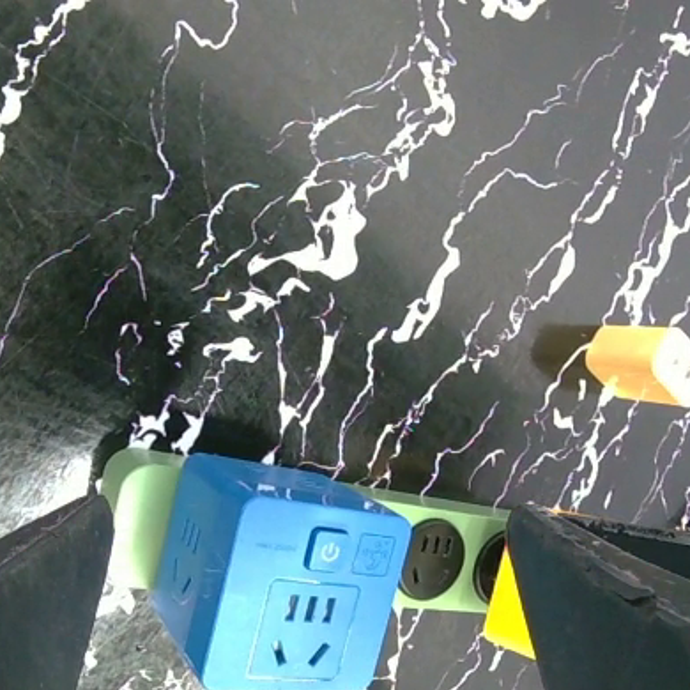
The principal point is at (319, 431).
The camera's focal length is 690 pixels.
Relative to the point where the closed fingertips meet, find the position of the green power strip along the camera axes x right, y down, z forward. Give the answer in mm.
(-59, -3, 87)

